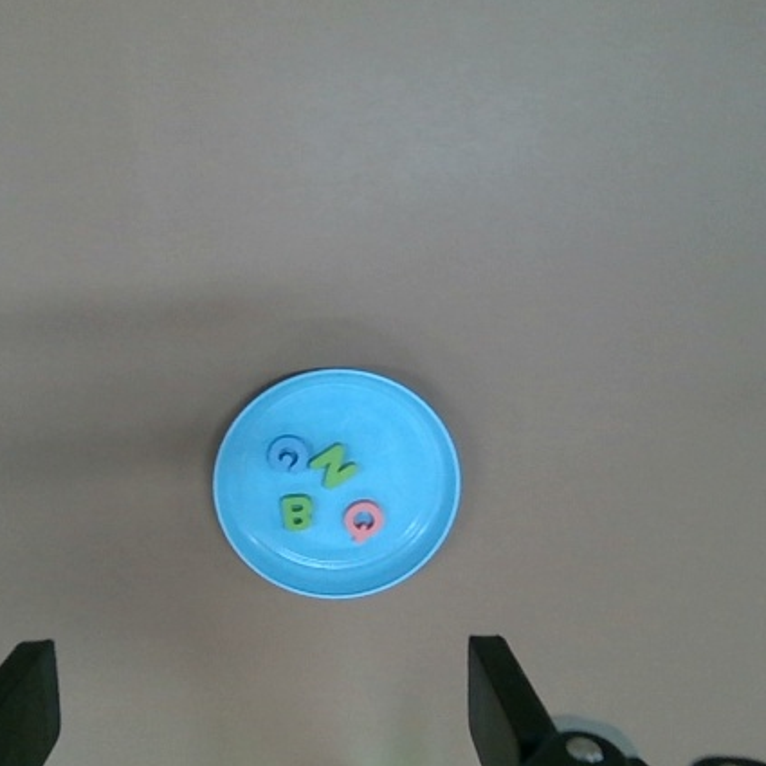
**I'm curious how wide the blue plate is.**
19.7 cm

